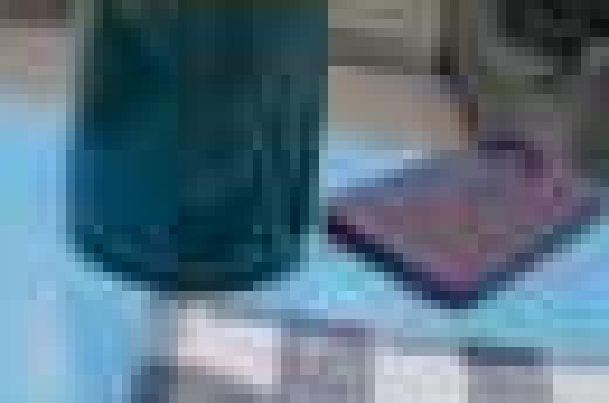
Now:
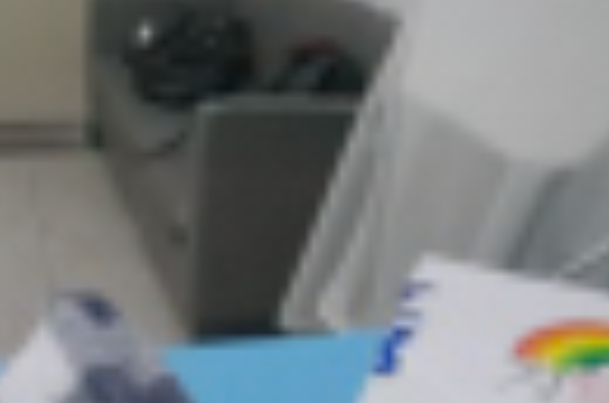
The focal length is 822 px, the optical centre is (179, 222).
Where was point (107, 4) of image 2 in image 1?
out of view
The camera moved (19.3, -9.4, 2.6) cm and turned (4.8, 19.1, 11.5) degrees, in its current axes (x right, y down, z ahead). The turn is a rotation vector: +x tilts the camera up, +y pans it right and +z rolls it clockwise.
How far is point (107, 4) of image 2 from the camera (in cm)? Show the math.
Same point in image 1: out of view, so can't triangulate
Estimated depth ≈ 327.0 cm
